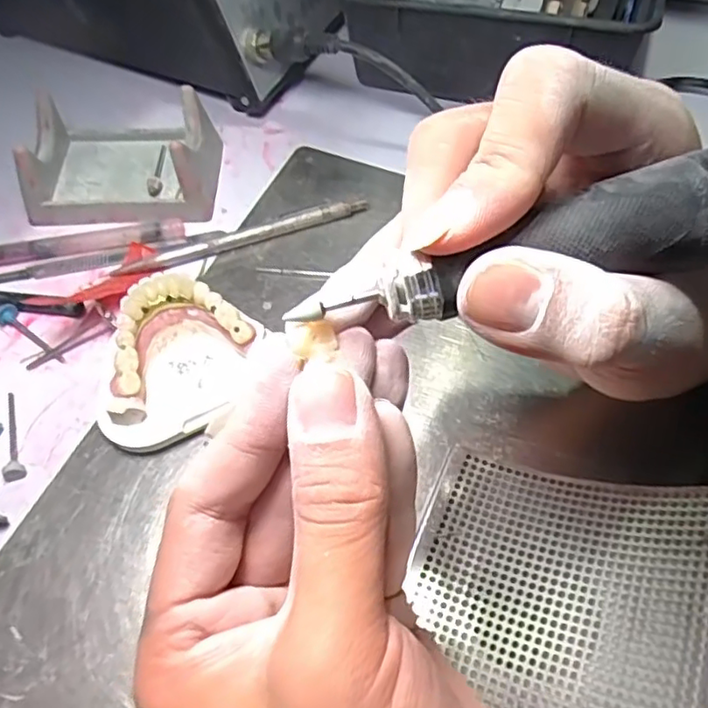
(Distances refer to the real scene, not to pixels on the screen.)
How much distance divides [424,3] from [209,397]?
239 millimetres

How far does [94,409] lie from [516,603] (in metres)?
0.197

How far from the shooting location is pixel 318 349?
0.148 metres

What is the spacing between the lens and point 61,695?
22.5 centimetres

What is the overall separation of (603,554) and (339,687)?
0.454 ft

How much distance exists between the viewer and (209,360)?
11.18 inches

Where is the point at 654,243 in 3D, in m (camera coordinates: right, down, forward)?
(0.066, -0.024, 0.137)

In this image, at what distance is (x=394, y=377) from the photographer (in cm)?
15.8

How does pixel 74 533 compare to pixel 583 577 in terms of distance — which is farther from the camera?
pixel 74 533

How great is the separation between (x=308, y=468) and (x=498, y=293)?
0.056 metres

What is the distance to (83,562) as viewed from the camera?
250 mm

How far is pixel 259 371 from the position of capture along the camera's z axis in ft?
0.917

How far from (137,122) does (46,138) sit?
7.7 centimetres

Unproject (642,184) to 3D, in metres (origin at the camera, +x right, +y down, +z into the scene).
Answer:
(0.063, -0.037, 0.138)

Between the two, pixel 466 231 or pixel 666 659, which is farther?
pixel 666 659

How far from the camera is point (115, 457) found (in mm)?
272

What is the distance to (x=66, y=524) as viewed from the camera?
25.8 cm

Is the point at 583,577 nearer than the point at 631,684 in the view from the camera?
No

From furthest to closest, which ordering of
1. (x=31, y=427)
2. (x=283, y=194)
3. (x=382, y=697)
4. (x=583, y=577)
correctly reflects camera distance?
(x=283, y=194) → (x=31, y=427) → (x=583, y=577) → (x=382, y=697)

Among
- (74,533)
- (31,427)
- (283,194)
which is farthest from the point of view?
(283,194)

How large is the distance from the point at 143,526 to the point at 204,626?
12.5 cm

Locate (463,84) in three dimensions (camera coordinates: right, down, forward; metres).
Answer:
(0.066, -0.161, 0.377)

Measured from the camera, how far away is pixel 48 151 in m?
0.346
